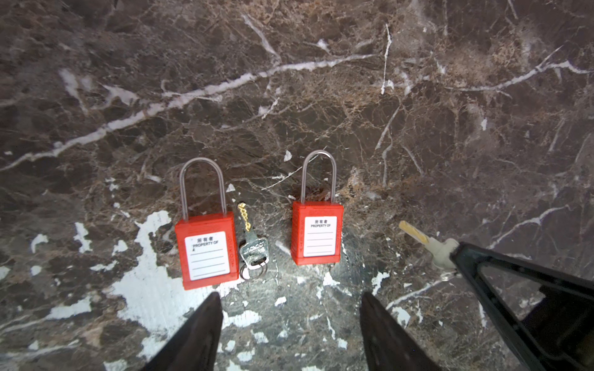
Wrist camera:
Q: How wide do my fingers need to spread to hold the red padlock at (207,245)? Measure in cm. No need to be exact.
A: 4 cm.
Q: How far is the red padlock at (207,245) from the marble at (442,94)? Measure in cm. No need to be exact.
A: 25 cm.
